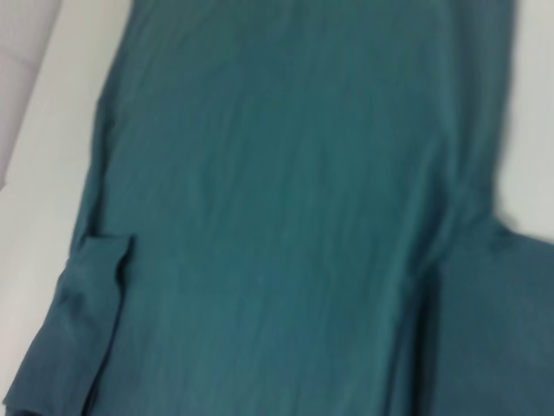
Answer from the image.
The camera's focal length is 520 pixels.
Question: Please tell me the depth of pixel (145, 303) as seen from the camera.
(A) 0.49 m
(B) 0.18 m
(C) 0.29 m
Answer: A

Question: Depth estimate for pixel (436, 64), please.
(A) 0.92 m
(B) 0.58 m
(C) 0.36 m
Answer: C

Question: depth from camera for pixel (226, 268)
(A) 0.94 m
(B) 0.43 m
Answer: B

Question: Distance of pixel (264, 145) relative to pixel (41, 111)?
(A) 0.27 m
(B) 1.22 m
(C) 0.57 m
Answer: C

